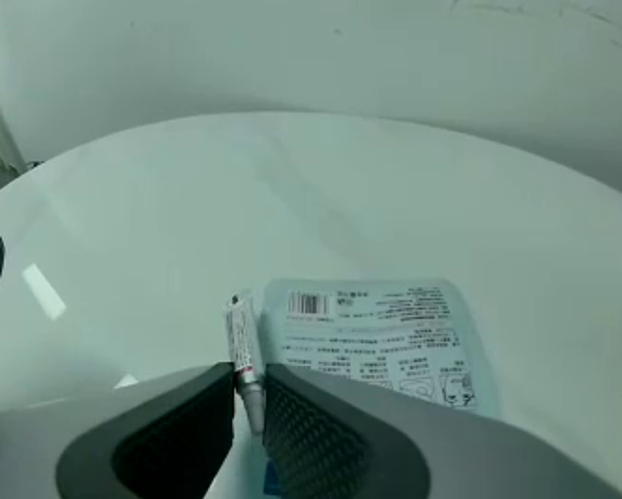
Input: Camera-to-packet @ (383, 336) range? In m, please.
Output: Roughly 0.146 meters.
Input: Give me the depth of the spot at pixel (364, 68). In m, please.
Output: Roughly 0.356 meters.
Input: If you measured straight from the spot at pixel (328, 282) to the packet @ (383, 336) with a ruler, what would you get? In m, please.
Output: Roughly 0.047 meters.
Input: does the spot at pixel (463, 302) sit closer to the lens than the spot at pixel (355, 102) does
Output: Yep.
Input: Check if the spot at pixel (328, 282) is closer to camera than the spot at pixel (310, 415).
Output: Nope.
